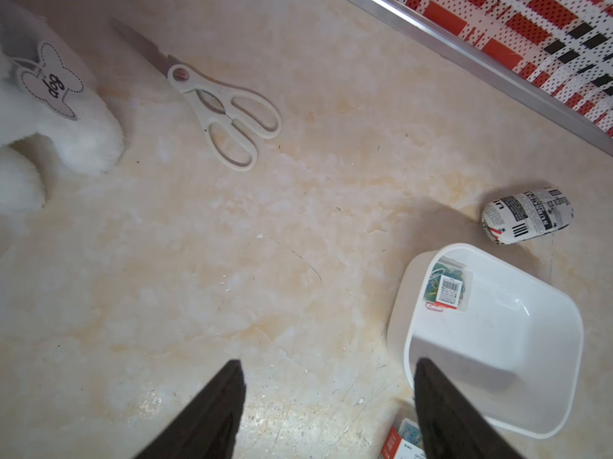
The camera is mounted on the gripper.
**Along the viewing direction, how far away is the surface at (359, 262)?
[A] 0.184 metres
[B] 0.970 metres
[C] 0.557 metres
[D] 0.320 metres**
D

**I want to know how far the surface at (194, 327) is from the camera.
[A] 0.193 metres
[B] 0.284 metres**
B

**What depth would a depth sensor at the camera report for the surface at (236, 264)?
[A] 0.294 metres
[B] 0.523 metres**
A

